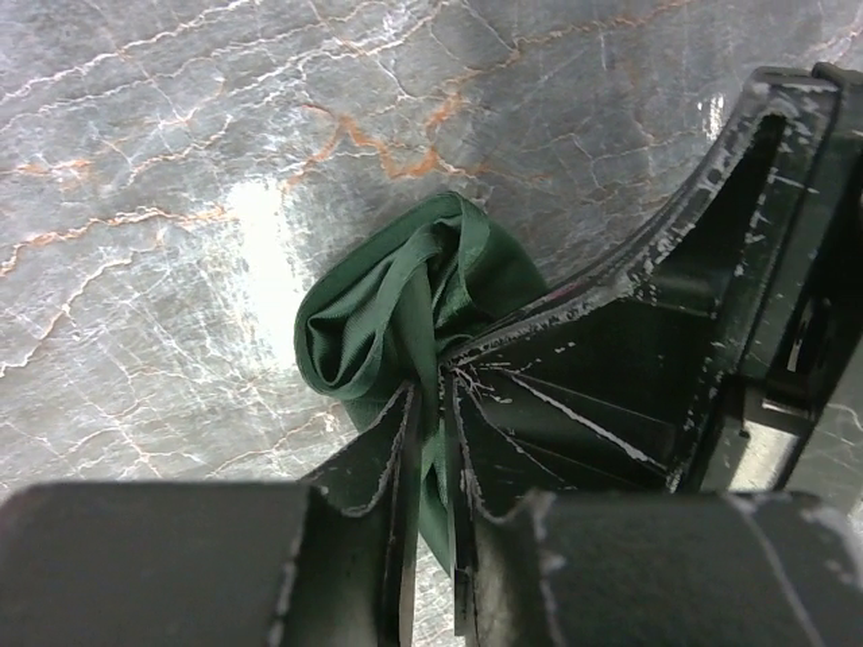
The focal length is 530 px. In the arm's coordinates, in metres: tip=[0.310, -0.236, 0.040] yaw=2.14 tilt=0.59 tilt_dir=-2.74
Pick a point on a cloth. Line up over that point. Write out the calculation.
Cloth: pixel (441, 272)
Spot straight below the gripper: (432, 387)
Gap right in the image ~ 0.002 m
Gap up in the image ~ 0.032 m
Image right, in the arm's axes = (cos(yaw), sin(yaw)) = (cos(2.14), sin(2.14)) = (-0.539, 0.842)
Image up, in the arm's axes = (-sin(yaw), cos(yaw)) = (-0.842, -0.539)
Move = gap right * image right + gap up * image up = 0.002 * (-0.539, 0.842) + 0.032 * (-0.842, -0.539) = (-0.028, -0.016) m
Goal = tip + move = (0.310, -0.236) + (-0.028, -0.016) = (0.282, -0.252) m
Distance to move = sqrt((-0.028)**2 + (-0.016)**2) = 0.032 m
Lined up to begin with (within 0.02 m)? 0.032 >= 0.02, so no
